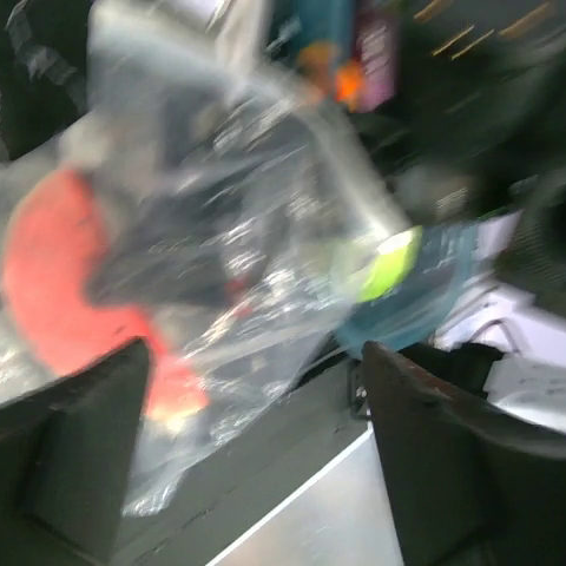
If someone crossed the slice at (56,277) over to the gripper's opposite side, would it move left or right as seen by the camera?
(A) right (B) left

(A)

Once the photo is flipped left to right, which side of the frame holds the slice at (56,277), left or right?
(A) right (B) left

(A)

